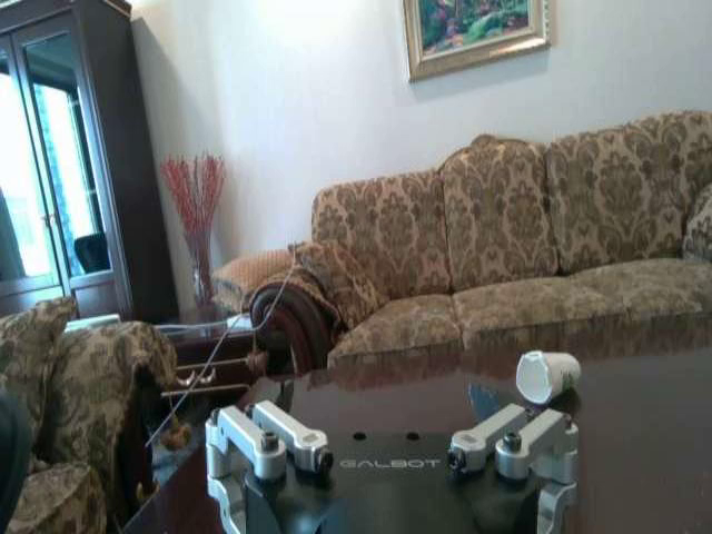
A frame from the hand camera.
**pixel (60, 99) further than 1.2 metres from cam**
Yes

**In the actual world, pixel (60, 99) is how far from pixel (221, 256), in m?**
About 1.13 metres

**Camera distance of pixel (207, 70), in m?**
About 2.32 metres

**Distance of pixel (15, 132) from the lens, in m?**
About 2.19 metres

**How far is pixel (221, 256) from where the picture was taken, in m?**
About 2.44 metres

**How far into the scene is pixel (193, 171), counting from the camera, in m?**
About 2.35 metres

